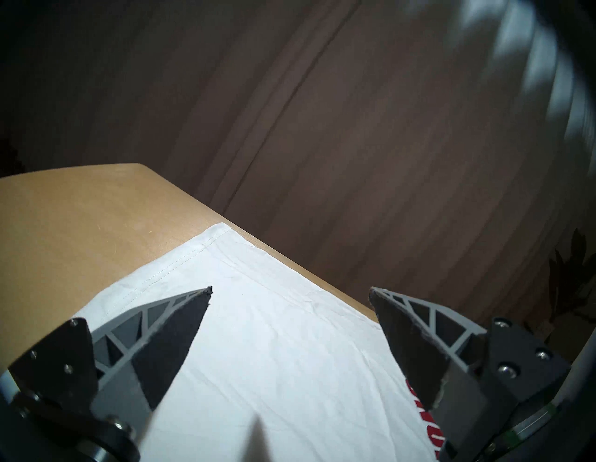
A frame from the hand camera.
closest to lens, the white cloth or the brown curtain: the white cloth
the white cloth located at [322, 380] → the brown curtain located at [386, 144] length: 0.904 m
